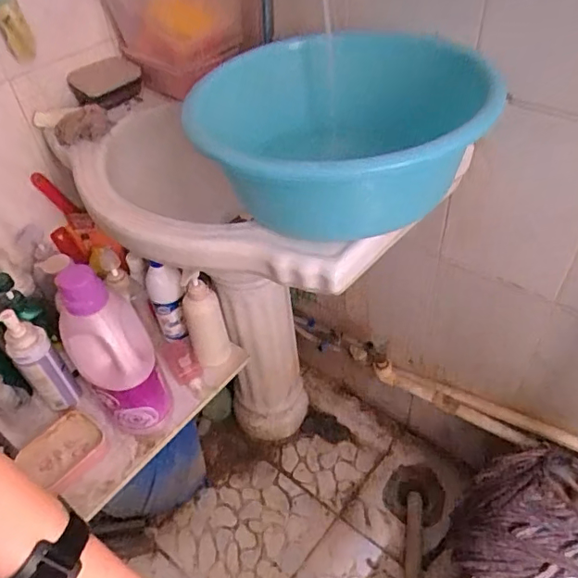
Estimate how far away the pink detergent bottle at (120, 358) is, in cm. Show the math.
Opposite edges: (64, 267), (159, 426)
True span ≈ 28.3 cm
Span in pixels = √((159 − 64)² + (426 − 267)²) = 185 px
Focal length ≈ 520 px
Distance from the camera = focal length × true span / span in pixels = 520 × 28.3 / 185 = 79.5 cm
